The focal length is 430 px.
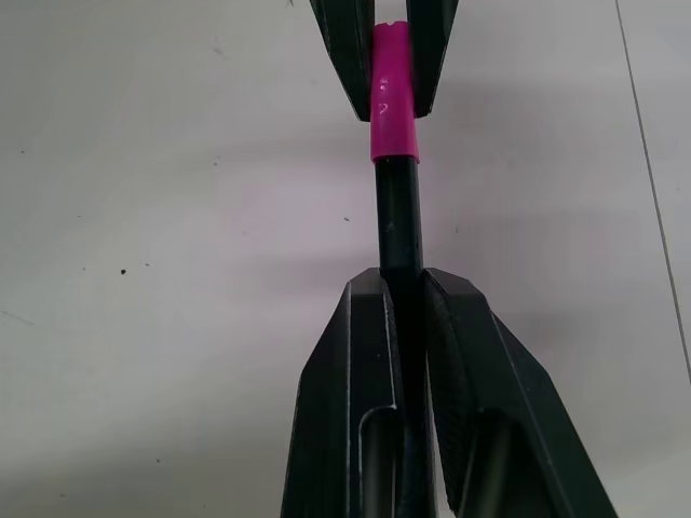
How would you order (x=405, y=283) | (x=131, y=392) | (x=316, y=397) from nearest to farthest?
(x=316, y=397)
(x=405, y=283)
(x=131, y=392)

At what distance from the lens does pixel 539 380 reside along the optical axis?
0.064m

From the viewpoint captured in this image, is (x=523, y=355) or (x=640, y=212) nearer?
(x=523, y=355)

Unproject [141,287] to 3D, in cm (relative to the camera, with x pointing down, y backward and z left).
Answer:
(1.3, -18.8, 8.8)

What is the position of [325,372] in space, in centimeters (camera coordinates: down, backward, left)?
(1.7, -6.5, 0.2)

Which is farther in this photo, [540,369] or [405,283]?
[405,283]

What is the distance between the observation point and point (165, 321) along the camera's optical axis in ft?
0.612

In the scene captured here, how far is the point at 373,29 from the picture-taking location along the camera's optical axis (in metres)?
0.107

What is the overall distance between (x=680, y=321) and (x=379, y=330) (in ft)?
0.716

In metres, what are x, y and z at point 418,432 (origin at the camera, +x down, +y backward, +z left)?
(0.034, -0.083, -0.015)

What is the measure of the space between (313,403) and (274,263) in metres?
0.135

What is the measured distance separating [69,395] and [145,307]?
0.156ft

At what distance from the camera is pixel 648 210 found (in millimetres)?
221

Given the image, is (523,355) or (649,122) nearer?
(523,355)

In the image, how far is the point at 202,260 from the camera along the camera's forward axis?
19.1cm

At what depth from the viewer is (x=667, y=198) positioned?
0.225 meters

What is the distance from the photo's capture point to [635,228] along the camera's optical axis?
217 millimetres

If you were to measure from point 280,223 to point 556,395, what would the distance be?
0.149 metres

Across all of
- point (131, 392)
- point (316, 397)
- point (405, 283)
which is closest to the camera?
point (316, 397)

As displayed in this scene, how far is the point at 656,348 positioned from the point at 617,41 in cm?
16.6

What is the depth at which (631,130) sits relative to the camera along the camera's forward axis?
226mm

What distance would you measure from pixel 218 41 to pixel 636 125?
223 millimetres

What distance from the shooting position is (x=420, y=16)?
0.331 feet
